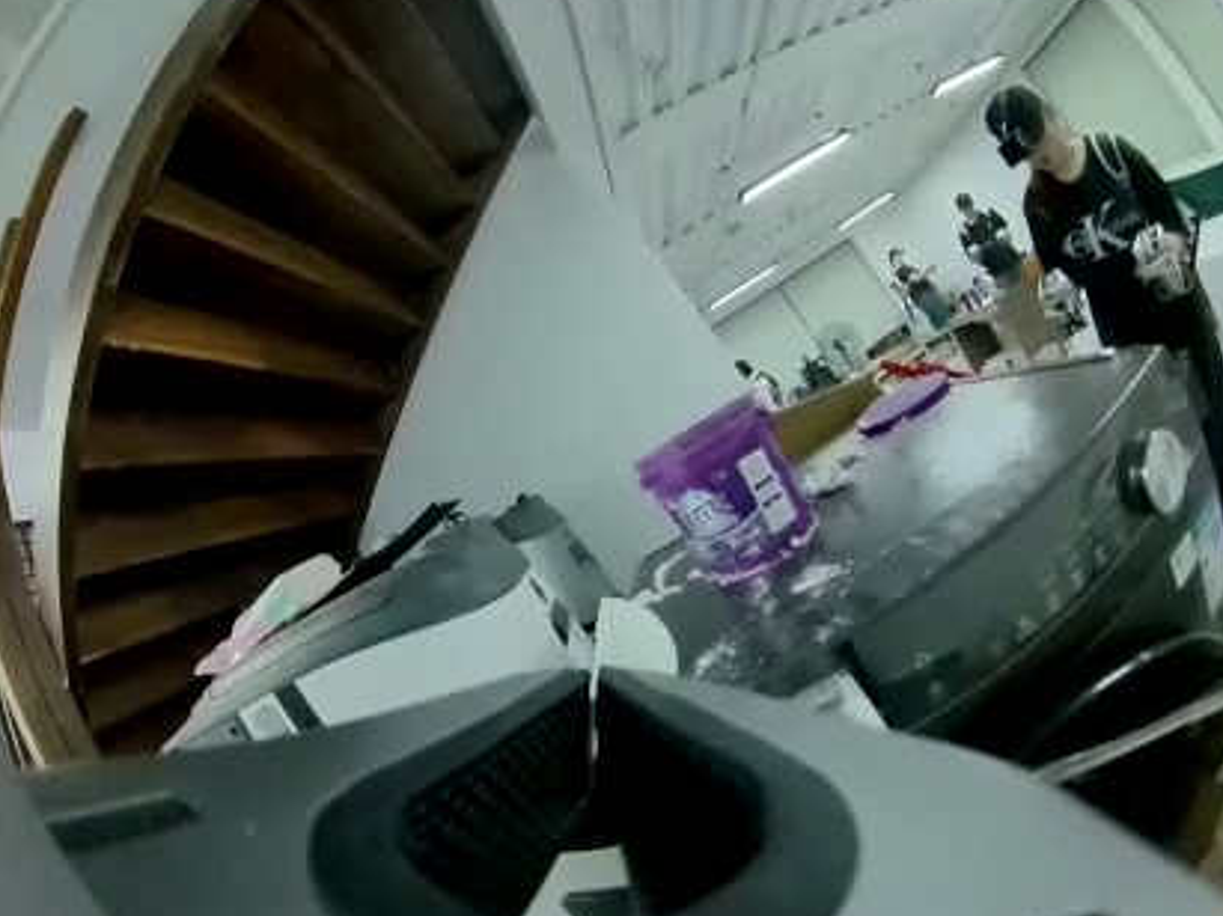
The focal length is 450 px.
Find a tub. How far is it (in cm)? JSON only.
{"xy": [727, 483], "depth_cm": 43.1}
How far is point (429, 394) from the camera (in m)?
1.770
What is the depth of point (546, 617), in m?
0.663
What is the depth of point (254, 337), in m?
1.076
